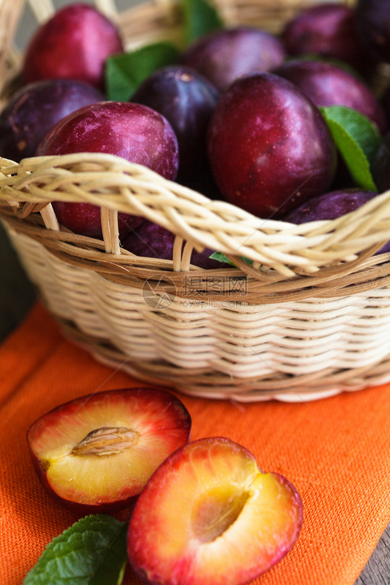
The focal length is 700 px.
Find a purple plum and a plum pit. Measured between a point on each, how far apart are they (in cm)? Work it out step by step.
Purple plum: pixel (269, 145), depth ≈ 23.0 cm
Plum pit: pixel (106, 442), depth ≈ 22.2 cm
Offset across the image ≈ 10.9 cm
Depth offset = 23.0 - 22.2 = 0.8 cm
Total distance = √(offset across the image² + depth offset²) = √(10.9² + 0.8²) = 10.9 cm
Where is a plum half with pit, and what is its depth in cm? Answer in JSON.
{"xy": [106, 446], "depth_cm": 22.1}
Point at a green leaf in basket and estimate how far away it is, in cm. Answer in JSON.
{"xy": [354, 141], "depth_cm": 23.8}
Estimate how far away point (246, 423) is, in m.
0.24
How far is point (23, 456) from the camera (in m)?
0.24
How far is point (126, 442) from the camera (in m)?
0.22
